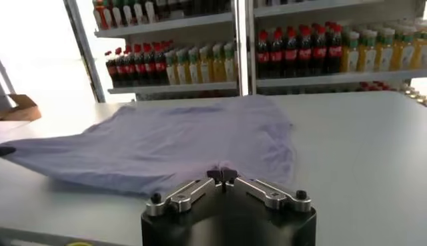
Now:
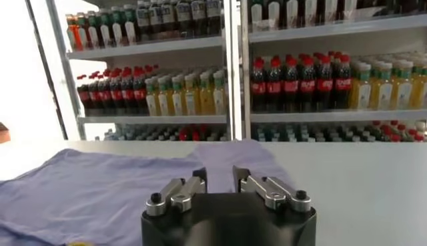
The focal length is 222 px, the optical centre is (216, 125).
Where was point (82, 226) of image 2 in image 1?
[159, 140]
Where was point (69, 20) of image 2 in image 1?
[94, 2]
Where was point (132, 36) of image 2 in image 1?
[152, 15]
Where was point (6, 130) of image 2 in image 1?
[35, 105]
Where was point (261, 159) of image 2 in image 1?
[264, 105]
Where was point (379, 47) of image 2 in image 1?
[372, 16]
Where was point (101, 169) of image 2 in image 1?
[154, 116]
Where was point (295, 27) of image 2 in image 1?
[294, 1]
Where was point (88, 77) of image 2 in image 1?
[114, 53]
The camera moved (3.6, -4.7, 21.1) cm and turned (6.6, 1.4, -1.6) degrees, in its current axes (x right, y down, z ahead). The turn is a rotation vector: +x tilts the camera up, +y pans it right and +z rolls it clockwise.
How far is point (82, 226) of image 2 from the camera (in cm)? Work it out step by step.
Same point in image 1: (159, 140)
Lens distortion: small
With the camera's turn undone = (159, 140) rotated by (-6.6, -1.4, 1.6) degrees = (152, 164)
Disparity in x = 152 - 82 = 70 px
Pixels from centre = 152 - 216 = -64 px
Depth = (focal length * move right - pixels from centre * move ahead) / disparity = (222 * 3.6 - (-64) * 21.1) / 70 = (799.2 - (-1350.4)) / 70 = 2149.6 / 70 = 30.7 cm
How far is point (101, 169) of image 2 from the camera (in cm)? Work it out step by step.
Same point in image 1: (154, 116)
Lens distortion: small
With the camera's turn undone = (154, 116) rotated by (-6.6, -1.4, 1.6) degrees = (148, 140)
Disparity in x = 148 - 101 = 47 px
Pixels from centre = 148 - 216 = -68 px
Depth = (focal length * move right - pixels from centre * move ahead) / disparity = (222 * 3.6 - (-68) * 21.1) / 47 = (799.2 - (-1434.8)) / 47 = 2234 / 47 = 47.5 cm
